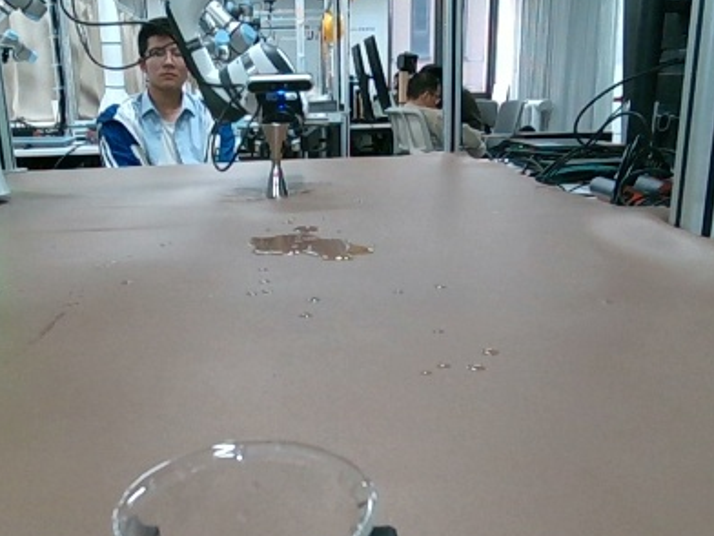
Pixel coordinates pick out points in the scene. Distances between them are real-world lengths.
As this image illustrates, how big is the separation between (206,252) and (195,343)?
11.70 inches

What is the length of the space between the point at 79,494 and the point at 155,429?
6.5 cm

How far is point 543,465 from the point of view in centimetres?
31.0

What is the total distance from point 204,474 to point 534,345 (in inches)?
13.45

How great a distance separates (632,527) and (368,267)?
0.43 m

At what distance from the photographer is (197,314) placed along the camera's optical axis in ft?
1.76

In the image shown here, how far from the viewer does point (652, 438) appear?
33.5cm

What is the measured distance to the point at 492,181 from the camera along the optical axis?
1315 mm

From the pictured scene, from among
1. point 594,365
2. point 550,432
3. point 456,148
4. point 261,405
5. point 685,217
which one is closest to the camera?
point 550,432

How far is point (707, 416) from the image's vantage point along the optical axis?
1.172 ft

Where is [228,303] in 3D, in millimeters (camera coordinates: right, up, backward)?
(-104, -29, -563)

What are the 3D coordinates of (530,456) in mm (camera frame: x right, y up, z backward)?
(77, -85, -318)

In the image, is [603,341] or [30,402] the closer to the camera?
[30,402]

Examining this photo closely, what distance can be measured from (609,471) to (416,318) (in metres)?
0.23

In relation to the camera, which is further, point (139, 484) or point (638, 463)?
point (638, 463)

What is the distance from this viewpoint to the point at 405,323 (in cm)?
51.0

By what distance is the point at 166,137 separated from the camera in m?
2.38

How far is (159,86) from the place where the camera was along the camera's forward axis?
2.36 meters

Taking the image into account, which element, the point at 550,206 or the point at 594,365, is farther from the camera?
the point at 550,206

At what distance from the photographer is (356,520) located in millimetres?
147

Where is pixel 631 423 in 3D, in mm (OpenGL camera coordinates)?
(133, -76, -350)

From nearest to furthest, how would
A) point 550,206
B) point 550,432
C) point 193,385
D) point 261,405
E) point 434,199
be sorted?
point 550,432 → point 261,405 → point 193,385 → point 550,206 → point 434,199

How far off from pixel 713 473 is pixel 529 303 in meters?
0.26
